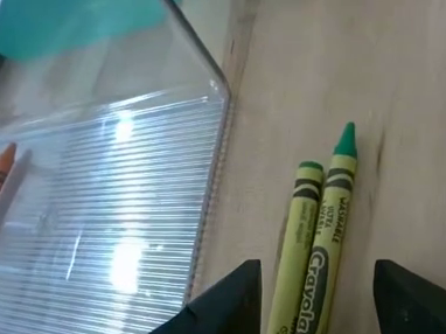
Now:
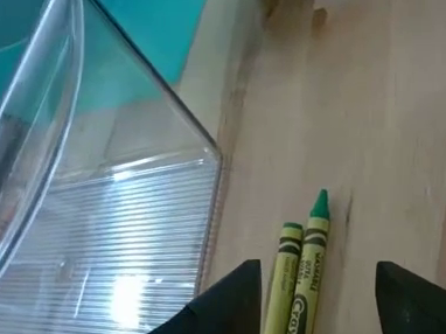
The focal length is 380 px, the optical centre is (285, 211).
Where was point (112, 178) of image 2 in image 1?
[103, 119]
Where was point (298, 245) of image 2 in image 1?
[317, 189]
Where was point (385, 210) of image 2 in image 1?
[427, 148]
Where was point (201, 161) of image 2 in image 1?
[205, 99]
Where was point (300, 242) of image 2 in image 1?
[320, 185]
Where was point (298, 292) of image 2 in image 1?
[317, 244]
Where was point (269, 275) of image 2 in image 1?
[281, 225]
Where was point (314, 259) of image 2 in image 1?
[338, 205]
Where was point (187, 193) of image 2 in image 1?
[187, 134]
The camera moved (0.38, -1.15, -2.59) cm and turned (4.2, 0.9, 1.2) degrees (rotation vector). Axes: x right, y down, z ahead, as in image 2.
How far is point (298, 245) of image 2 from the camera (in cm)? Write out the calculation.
In image 1: (317, 189)
Lens distortion: small
Corrected for the turn = (317, 189) rotated by (-4.2, -0.9, -1.2) degrees = (311, 216)
Disparity in y = 216 - 245 = -29 px
Pixels from centre = 216 - 211 = 5 px
Depth = (focal length * move down - pixels from centre * move ahead) / disparity = (380 * (-1.15) - 5 * (-2.59)) / (-29) = (-437 - (-12.95)) / (-29) = -424.05 / (-29) = 14.6 cm
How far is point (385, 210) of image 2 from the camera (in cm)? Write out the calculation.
In image 1: (427, 148)
Lens distortion: small
Corrected for the turn = (427, 148) rotated by (-4.2, -0.9, -1.2) degrees = (418, 174)
Disparity in y = 174 - 210 = -36 px
Pixels from centre = 174 - 211 = -37 px
Depth = (focal length * move down - pixels from centre * move ahead) / disparity = (380 * (-1.15) - (-37) * (-2.59)) / (-36) = (-437 - 95.83) / (-36) = -532.83 / (-36) = 14.8 cm
